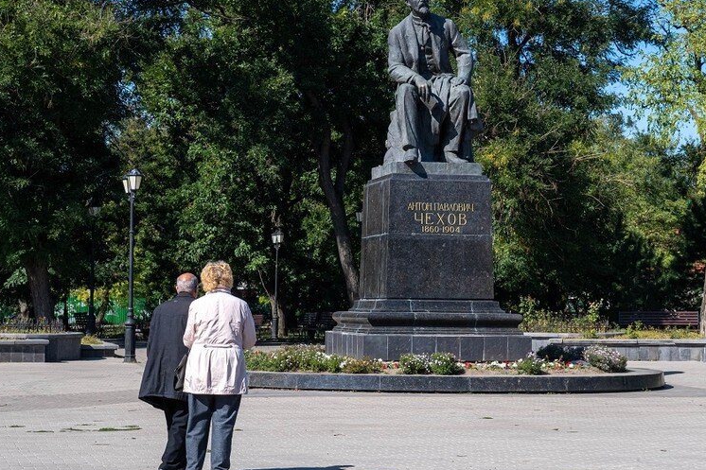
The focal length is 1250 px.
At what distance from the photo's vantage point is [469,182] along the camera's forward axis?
66.6ft

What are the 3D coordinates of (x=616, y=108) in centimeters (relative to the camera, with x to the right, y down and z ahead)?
(879, -423, 4166)

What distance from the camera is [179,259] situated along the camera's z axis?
4740 centimetres

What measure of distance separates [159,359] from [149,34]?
30.3 m

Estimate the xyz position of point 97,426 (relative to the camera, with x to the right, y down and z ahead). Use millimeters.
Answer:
(-2766, 2074, 13622)

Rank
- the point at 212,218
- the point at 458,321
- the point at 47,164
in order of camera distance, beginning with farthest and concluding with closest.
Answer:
the point at 212,218
the point at 47,164
the point at 458,321

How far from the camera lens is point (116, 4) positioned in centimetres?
3786

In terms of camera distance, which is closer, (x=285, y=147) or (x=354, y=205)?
(x=285, y=147)

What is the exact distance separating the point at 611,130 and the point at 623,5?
20985mm

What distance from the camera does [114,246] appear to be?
175ft

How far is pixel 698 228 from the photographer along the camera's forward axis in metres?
53.1

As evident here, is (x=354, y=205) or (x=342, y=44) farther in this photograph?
(x=354, y=205)

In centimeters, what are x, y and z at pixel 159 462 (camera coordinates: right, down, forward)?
(-165, 195, 1072)

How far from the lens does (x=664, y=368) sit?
26635mm

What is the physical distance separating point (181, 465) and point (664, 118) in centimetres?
3377

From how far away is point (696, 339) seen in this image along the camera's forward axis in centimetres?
3059

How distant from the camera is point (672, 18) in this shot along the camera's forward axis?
4182cm

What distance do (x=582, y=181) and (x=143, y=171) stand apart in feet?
58.0

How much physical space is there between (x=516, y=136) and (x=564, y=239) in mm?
5645

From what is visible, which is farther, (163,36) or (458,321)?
(163,36)

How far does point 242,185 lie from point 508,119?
12.0 metres

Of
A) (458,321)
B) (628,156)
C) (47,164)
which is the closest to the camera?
(458,321)

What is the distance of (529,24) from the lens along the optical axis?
39.6 metres
